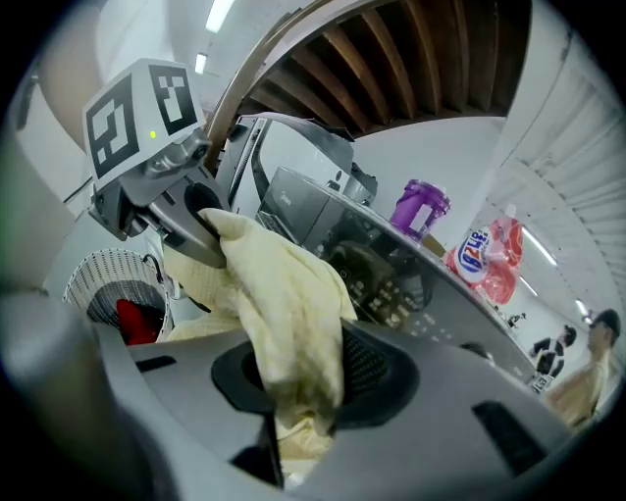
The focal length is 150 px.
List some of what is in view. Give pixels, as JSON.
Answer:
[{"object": "red garment", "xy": [136, 321]}]

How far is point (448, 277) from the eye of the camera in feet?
0.382

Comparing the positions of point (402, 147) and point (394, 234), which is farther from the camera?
point (402, 147)

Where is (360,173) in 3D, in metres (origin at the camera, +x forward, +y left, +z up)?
(1.087, -0.387, 0.634)

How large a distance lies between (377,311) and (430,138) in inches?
69.71

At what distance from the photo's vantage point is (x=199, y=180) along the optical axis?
12.1cm

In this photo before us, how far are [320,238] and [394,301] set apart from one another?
0.128 meters

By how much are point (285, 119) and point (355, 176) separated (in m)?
0.733

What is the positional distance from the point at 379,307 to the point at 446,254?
0.323 m

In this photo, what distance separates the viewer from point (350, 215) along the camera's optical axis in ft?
0.604

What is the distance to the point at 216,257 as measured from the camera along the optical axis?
12.1 cm

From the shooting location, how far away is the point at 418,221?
0.383m

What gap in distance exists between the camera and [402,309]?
0.468 ft

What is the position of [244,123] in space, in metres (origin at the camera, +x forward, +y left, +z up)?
(0.571, 0.353, 0.645)

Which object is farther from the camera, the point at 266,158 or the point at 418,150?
the point at 418,150

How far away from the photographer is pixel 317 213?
221mm

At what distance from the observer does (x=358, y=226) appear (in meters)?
0.177
